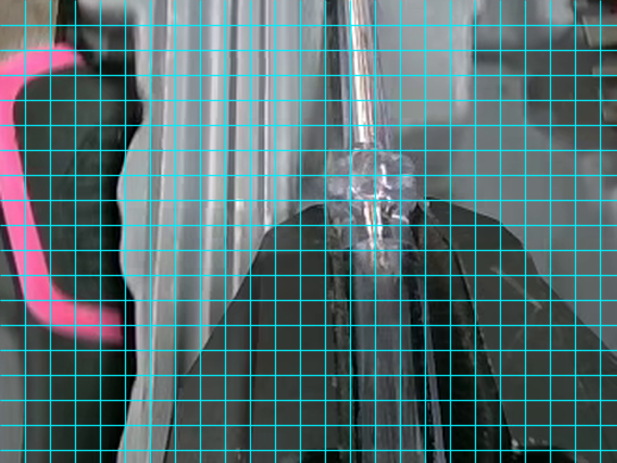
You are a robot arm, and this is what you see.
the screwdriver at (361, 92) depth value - 4 inches
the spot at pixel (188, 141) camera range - 4 inches
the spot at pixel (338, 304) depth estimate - 3 inches
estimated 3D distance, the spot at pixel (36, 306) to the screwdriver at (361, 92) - 2 inches
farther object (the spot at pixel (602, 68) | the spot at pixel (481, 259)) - the spot at pixel (602, 68)
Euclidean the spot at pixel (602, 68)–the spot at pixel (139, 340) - 3 inches
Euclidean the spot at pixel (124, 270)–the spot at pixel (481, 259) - 2 inches
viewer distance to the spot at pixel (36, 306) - 4 inches
